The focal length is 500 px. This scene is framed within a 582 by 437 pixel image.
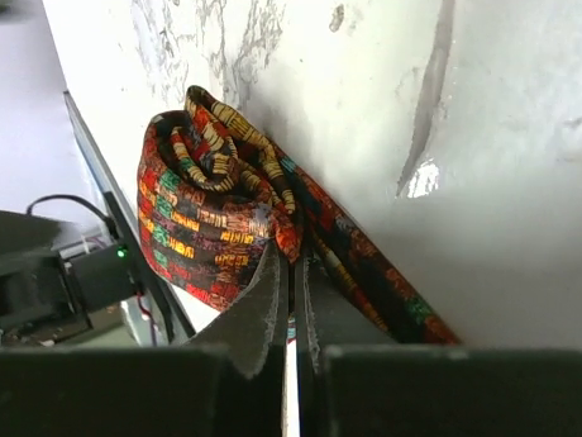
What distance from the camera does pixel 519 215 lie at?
82 mm

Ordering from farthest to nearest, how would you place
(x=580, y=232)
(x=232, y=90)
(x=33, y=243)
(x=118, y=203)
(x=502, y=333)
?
1. (x=118, y=203)
2. (x=33, y=243)
3. (x=232, y=90)
4. (x=502, y=333)
5. (x=580, y=232)

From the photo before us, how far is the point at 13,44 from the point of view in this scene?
62.8 cm

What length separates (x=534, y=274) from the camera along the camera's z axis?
0.084m

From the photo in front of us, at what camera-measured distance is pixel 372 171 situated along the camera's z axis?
0.375 ft

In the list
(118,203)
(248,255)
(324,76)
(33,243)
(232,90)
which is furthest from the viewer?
(118,203)

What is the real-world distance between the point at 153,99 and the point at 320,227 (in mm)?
168

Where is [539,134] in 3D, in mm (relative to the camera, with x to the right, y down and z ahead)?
(38, -13, 73)

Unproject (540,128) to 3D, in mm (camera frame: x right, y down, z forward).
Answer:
(37, -13, 72)

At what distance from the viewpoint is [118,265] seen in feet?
1.732

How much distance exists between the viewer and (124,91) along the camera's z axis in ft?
1.075

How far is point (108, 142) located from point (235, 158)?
371mm

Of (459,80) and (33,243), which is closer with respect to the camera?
(459,80)

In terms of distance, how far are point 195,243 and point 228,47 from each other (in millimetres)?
65

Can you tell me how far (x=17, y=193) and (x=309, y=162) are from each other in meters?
0.774

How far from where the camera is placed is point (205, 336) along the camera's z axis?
0.084 metres

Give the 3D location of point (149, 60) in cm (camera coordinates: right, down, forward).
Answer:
(-7.2, -8.1, 24.8)

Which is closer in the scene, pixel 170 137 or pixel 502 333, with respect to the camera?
pixel 502 333

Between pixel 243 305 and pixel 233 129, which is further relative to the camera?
pixel 233 129

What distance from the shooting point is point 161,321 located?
49.9 centimetres

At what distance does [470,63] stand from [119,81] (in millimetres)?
301

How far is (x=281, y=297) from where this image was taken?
10.3 centimetres

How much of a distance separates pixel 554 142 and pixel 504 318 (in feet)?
0.124
